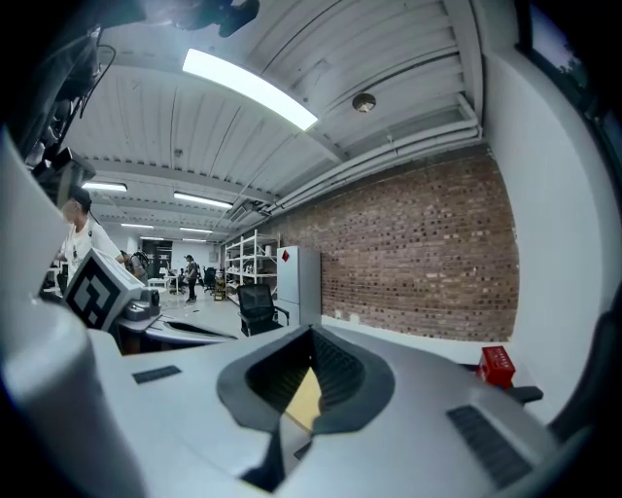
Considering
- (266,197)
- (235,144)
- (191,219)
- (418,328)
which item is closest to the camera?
(418,328)

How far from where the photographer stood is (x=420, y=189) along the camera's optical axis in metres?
1.434

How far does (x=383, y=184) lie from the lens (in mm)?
1755

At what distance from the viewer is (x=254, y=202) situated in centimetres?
332.8

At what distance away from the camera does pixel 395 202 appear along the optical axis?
5.422 feet

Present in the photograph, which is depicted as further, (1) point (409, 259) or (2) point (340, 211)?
(2) point (340, 211)

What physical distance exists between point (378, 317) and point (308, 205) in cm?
221.0

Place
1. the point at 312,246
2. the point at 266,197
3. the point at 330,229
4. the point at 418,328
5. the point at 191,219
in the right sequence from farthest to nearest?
the point at 191,219, the point at 266,197, the point at 312,246, the point at 330,229, the point at 418,328

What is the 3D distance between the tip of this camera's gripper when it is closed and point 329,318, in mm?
2391

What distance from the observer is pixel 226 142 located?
1.510m

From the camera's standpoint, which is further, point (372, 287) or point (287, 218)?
point (287, 218)

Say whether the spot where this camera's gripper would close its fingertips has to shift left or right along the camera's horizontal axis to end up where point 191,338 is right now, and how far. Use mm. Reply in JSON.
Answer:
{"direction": "left", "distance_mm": 113}

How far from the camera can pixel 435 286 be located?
129.7 centimetres

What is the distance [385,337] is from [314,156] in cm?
271.3

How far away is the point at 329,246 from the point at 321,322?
4.171 feet

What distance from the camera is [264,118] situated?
1250 millimetres

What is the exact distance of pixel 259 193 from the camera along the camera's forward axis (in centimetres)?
285.4

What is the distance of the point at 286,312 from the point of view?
1702mm

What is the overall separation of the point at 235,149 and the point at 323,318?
2.905 m

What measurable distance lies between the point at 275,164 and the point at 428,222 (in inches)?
90.43

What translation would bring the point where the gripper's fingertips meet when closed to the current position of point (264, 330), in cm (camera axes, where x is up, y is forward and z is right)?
(-83.1, 140.6, -53.6)

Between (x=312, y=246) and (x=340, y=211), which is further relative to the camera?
(x=312, y=246)

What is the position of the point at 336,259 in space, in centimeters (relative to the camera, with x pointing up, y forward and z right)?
(-10.9, 224.0, 36.8)

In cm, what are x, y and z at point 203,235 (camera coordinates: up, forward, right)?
(55.3, 431.4, -370.0)

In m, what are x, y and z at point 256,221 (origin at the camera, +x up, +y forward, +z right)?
(0.890, 4.039, -1.634)

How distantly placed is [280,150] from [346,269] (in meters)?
1.912

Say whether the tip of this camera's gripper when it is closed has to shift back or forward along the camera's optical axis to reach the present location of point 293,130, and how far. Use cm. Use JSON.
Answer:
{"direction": "forward", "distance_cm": 121.1}
